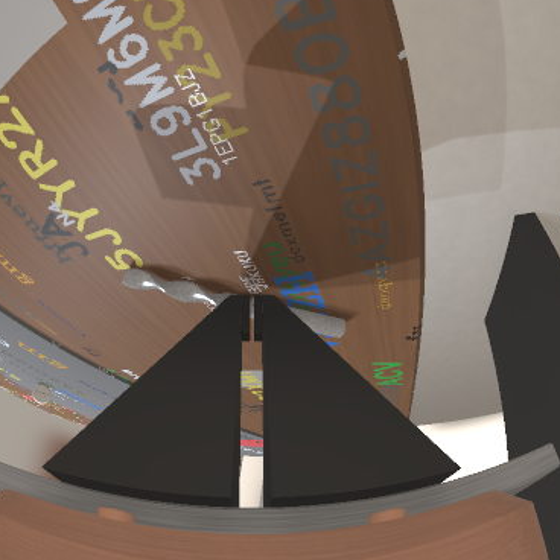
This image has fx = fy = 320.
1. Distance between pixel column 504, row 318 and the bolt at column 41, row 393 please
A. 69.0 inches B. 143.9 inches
A
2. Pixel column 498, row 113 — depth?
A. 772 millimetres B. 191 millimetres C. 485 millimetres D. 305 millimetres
A
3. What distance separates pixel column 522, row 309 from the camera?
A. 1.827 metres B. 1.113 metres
B
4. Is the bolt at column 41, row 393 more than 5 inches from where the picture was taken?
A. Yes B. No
A
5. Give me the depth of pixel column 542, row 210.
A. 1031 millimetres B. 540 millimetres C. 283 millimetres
A
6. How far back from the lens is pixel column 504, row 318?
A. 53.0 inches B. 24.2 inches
A
